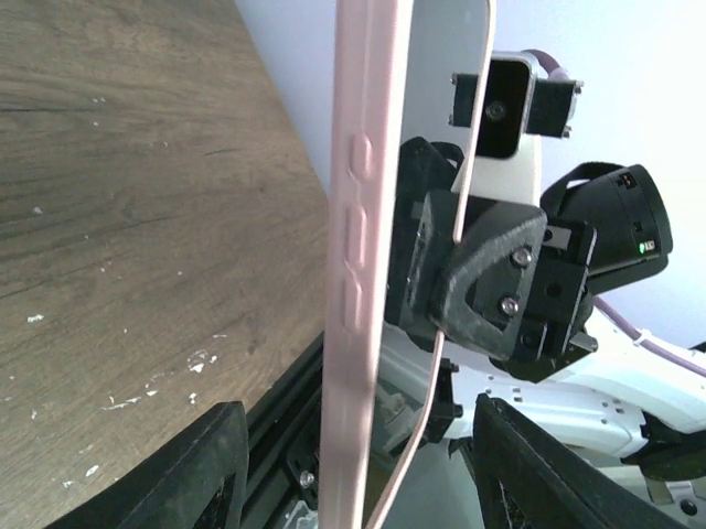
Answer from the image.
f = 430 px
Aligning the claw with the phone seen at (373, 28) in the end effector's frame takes 0.2 cm to the right and 7.7 cm up.
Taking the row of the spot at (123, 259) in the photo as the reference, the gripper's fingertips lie below it.
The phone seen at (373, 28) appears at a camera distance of 6.4 cm.
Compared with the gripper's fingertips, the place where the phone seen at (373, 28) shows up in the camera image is higher.
